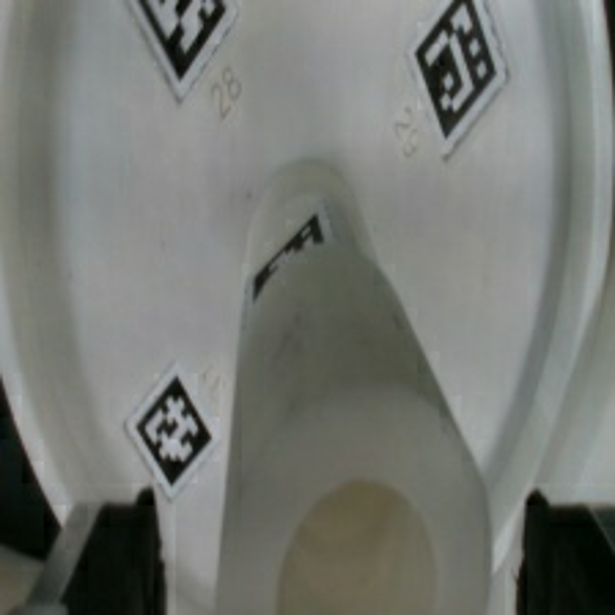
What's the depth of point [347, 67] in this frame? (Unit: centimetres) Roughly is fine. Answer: 14
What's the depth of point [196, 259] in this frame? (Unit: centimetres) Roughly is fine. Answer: 15
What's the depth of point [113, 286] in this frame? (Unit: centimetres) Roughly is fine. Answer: 15
